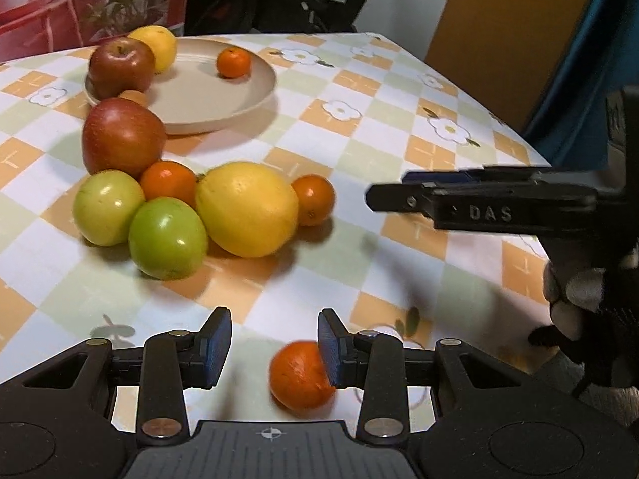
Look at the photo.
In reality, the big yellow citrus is 5.6 centimeters wide.
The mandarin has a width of 3.9 centimeters.
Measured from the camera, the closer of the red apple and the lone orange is the lone orange.
